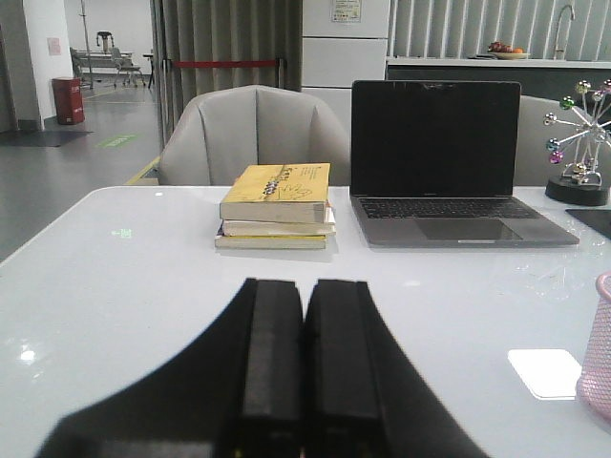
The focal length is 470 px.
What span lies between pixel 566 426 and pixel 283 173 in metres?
0.54

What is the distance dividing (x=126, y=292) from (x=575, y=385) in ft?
1.50

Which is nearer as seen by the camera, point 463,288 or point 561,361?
point 561,361

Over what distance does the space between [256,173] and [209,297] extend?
315 millimetres

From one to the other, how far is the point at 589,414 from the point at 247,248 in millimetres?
431

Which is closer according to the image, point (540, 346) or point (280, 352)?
point (280, 352)

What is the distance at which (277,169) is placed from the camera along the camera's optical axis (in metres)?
0.81

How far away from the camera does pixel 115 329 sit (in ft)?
1.54

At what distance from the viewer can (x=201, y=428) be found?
0.06 meters

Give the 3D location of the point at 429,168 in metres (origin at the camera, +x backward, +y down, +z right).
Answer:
(-0.852, -0.072, 0.223)

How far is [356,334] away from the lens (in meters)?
0.09

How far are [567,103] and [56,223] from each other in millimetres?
877

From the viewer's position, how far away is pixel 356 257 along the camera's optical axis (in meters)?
0.63

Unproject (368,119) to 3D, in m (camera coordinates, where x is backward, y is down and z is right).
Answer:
(-0.828, -0.156, 0.111)

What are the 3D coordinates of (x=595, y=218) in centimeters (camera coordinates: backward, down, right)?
(-78.3, 1.9, 47.9)

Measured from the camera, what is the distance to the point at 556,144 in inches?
33.47

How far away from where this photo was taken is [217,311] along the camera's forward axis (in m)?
0.50

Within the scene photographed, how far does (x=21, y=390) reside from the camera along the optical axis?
384 mm

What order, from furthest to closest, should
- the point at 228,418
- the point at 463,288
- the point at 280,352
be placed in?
the point at 463,288 → the point at 280,352 → the point at 228,418

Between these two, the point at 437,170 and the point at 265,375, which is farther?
the point at 437,170

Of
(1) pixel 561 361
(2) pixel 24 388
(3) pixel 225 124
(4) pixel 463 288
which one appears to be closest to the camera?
(2) pixel 24 388

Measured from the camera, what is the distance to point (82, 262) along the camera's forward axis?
0.61 metres

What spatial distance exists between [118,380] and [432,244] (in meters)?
0.44
